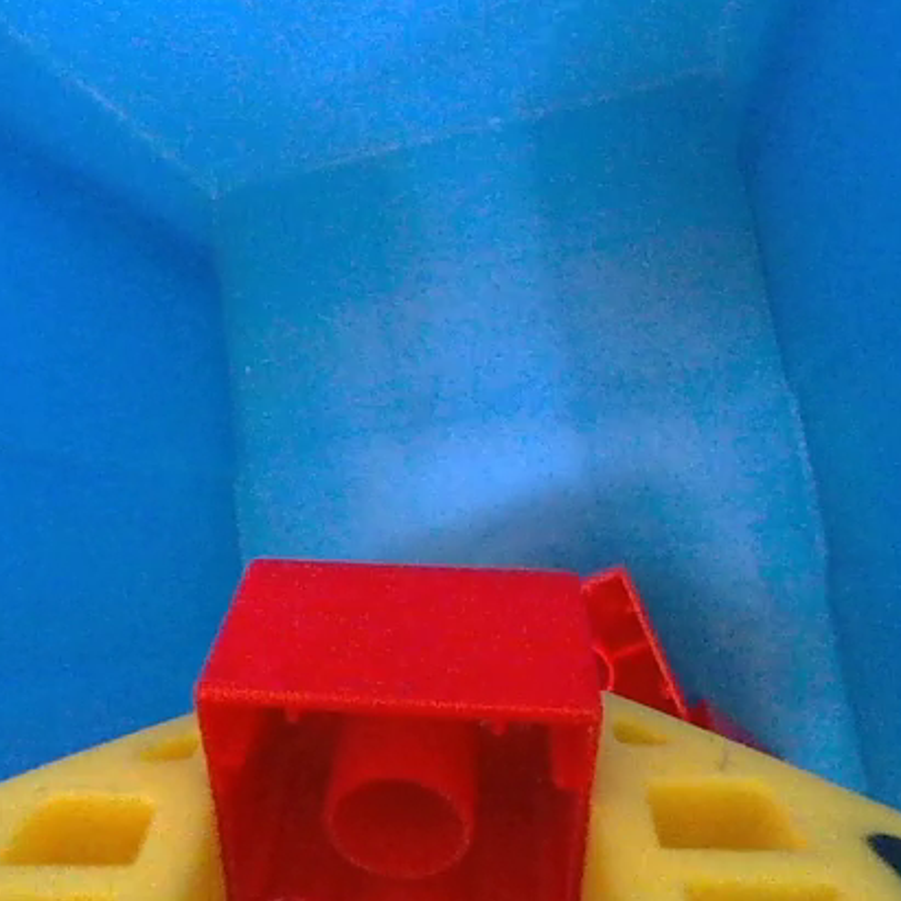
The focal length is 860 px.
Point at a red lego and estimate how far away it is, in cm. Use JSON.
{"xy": [404, 737], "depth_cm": 6.6}
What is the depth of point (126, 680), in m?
0.152
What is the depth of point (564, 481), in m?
0.188
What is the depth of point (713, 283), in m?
0.184
